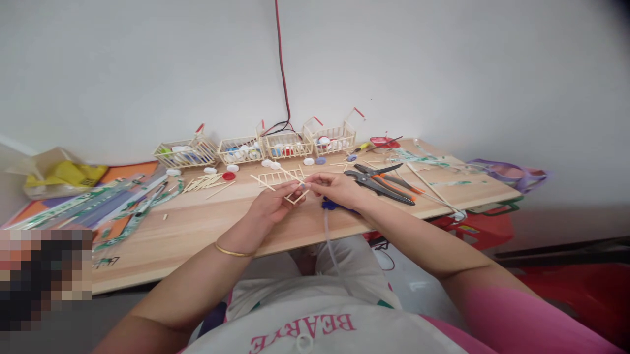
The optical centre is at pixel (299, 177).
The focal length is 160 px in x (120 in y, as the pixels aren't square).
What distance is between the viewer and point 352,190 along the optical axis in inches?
10.92

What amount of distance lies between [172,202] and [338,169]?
1.495 feet

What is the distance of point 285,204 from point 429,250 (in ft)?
0.849

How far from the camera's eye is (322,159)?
0.484m

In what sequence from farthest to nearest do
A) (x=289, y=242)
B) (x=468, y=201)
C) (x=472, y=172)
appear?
(x=472, y=172), (x=468, y=201), (x=289, y=242)

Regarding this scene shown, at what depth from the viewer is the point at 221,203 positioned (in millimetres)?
375

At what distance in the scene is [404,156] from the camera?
1.769 ft

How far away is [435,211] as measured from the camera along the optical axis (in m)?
0.375

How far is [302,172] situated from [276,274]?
1.273 feet

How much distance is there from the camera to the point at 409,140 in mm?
607

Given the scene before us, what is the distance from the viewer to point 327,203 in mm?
355

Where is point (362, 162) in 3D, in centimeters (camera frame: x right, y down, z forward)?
(20.8, -6.5, 51.2)

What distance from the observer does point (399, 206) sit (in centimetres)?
38.2

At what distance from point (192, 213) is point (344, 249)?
43.8 centimetres

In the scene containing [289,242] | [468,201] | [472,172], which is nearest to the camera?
[289,242]

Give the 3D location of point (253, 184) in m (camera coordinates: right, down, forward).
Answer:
(-0.124, 0.028, 0.423)

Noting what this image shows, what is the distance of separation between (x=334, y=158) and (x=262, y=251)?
1.335 ft

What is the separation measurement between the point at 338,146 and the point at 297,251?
34.66 inches

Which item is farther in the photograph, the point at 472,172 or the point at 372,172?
the point at 472,172

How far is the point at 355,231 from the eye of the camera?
325 millimetres

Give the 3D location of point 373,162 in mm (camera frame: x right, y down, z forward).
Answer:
(244, -64, 512)

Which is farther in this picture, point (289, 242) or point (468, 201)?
point (468, 201)
